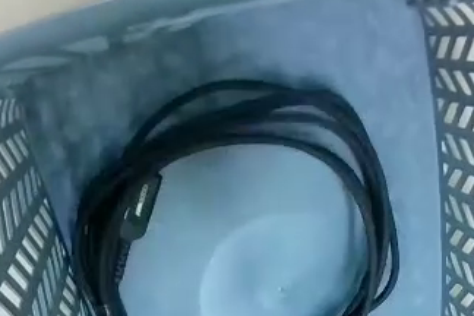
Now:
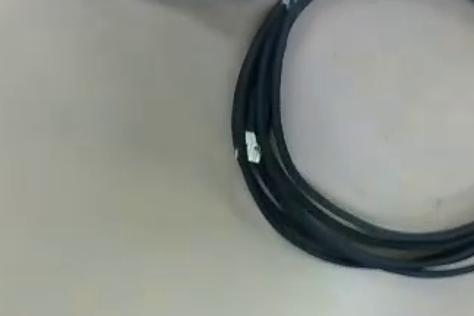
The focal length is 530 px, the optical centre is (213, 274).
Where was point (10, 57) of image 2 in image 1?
out of view
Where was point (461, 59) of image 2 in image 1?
out of view
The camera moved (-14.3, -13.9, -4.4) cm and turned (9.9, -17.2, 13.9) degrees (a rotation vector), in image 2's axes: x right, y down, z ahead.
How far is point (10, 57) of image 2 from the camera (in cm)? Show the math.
Match in image 1: out of view, so can't triangulate
Depth ≈ 23.9 cm
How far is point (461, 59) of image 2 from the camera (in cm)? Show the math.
Match in image 1: out of view, so can't triangulate
Depth ≈ 23.4 cm
